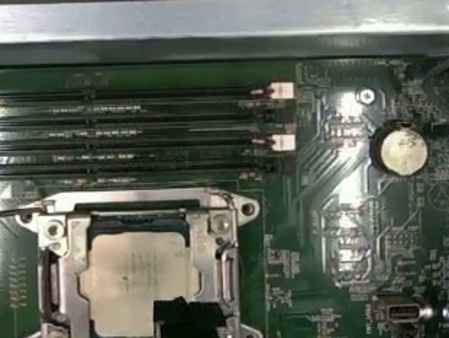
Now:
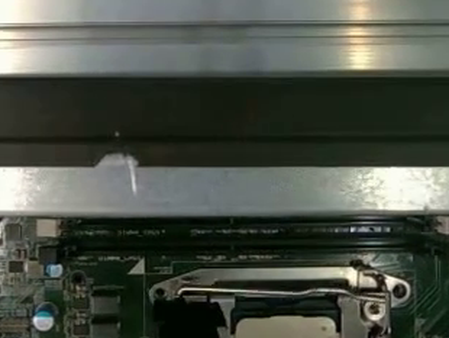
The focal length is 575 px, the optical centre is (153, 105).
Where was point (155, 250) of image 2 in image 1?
[20, 175]
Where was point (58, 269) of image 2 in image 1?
out of view
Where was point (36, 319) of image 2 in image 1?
out of view
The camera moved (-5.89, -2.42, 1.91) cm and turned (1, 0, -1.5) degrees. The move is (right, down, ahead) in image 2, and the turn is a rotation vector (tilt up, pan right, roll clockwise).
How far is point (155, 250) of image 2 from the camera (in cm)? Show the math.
In image 1: (20, 175)
Lens distortion: small
Without the rotation = (20, 175) rotated by (-1, 0, 1.5) degrees = (18, 182)
Shift in x = 18 − 155 = -137 px
Pixels from centre = 18 − 153 = -135 px
Depth = (focal length × move right − pixels from centre × move ahead) / shift = (575 × (-5.89) − (-135) × 1.91) / (-137) = (-3386.75 − (-257.85)) / (-137) = -3128.9 / (-137) = 22.8 cm
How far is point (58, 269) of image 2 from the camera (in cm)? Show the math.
In image 1: out of view, so can't triangulate
Depth ≈ 21.8 cm
